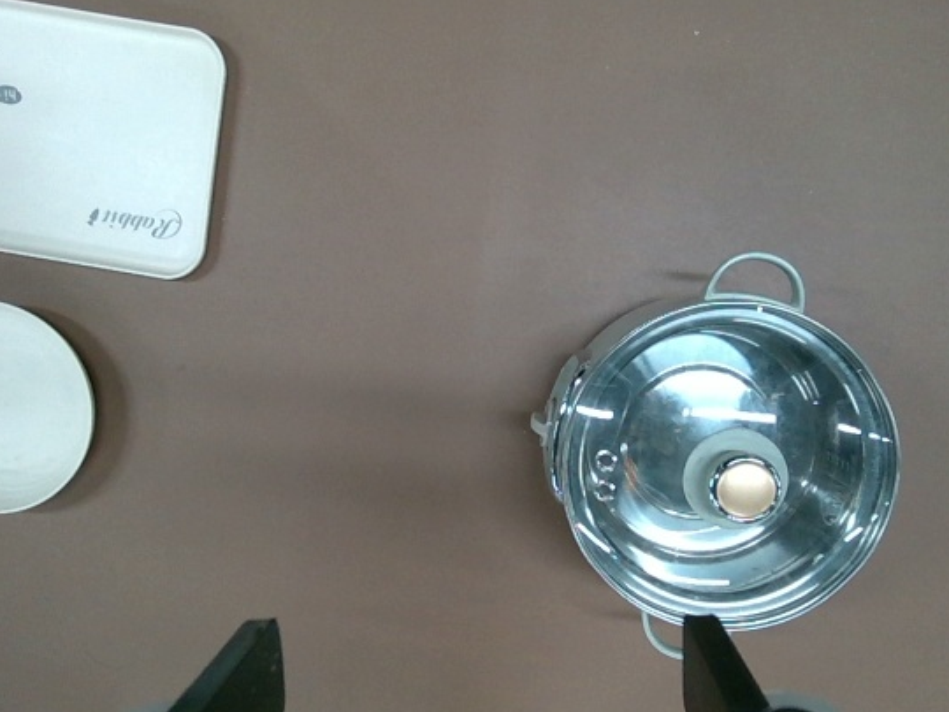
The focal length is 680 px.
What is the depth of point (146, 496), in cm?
64.5
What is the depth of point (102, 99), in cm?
60.4
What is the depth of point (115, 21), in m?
0.597
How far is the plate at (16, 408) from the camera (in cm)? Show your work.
Real size ≈ 18.3 cm
Edges: (28, 312), (28, 508)
Size in the image = 508 - 312 = 196 px
Depth = focal length · real size / size in the image = 680 · 18.3 / 196 = 63.5 cm
